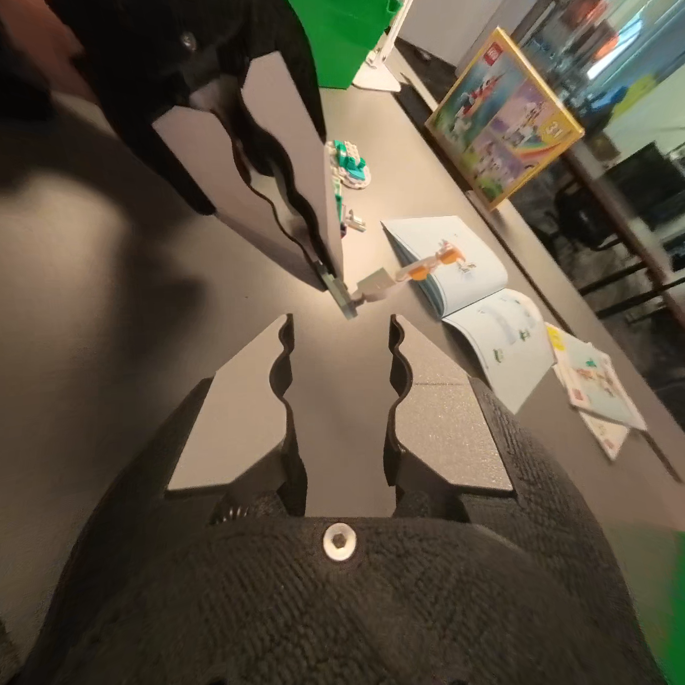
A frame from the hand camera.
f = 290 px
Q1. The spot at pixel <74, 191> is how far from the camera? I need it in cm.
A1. Its depth is about 17.0 cm.

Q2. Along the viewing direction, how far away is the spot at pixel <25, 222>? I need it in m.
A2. Its depth is about 0.151 m.

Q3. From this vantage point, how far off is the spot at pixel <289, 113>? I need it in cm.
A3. It's 12.9 cm away.

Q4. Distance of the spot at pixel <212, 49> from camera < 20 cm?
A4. Yes.

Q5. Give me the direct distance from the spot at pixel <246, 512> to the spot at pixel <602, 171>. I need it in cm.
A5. 322.3 cm

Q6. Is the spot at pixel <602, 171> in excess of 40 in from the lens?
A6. Yes.

